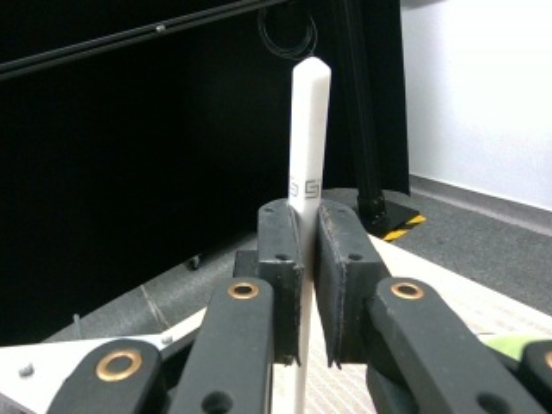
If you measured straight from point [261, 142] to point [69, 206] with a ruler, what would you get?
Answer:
2.6 feet
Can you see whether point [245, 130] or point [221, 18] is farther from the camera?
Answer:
Point [245, 130]
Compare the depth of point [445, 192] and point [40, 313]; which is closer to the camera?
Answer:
Point [40, 313]
